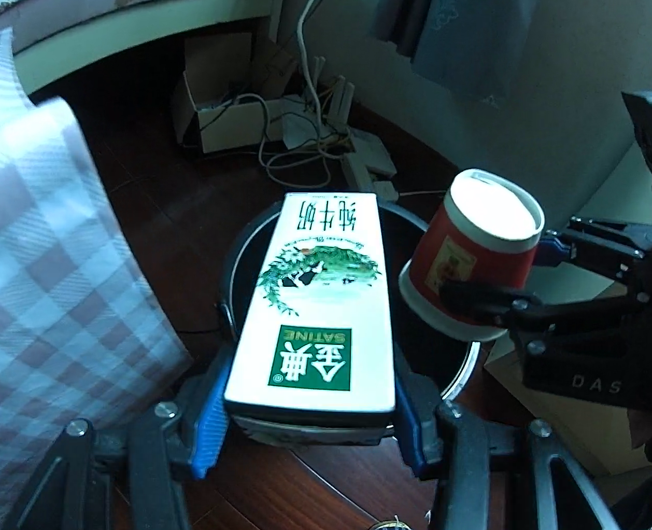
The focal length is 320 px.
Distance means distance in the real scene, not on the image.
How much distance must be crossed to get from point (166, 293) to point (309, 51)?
0.75m

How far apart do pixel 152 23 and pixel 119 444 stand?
756mm

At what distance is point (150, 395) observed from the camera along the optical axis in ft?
0.62

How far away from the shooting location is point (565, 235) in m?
0.14

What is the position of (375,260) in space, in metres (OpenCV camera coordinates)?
(0.021, -0.002, 0.133)

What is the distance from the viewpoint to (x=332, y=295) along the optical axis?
0.12 meters

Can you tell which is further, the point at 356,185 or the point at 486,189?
the point at 356,185

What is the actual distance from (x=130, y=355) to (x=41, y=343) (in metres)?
0.06

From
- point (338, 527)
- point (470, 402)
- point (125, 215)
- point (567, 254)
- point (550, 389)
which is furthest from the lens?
point (125, 215)

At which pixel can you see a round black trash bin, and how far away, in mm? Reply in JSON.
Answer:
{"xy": [235, 267], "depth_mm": 256}

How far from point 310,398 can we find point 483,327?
0.12m

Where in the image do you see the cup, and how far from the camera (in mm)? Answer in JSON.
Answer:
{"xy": [473, 262], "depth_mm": 136}

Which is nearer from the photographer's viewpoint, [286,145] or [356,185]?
[356,185]

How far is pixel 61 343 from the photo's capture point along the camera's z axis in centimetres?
9.0

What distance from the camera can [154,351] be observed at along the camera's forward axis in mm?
160

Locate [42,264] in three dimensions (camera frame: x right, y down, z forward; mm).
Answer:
(-85, 0, 67)

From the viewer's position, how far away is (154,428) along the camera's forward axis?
64mm

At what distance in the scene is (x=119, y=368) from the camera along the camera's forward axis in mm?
138

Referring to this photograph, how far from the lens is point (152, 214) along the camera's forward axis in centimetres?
55.5
